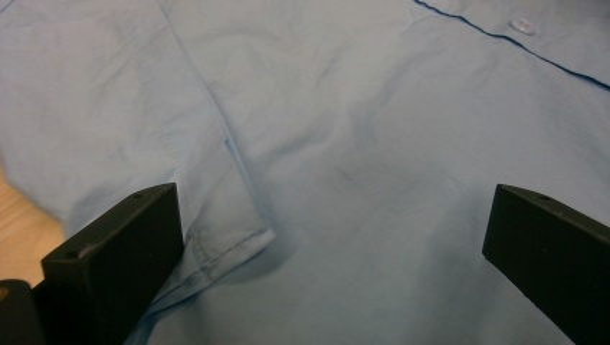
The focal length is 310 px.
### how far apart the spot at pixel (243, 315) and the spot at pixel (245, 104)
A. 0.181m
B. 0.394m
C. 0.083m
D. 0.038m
C. 0.083m

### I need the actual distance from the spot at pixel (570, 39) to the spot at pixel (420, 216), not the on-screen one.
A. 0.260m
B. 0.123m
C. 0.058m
B. 0.123m

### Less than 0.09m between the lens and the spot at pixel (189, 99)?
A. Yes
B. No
B. No

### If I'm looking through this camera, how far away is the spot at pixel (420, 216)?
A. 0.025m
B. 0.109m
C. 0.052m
B. 0.109m

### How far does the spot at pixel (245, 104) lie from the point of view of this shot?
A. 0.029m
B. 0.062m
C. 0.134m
C. 0.134m

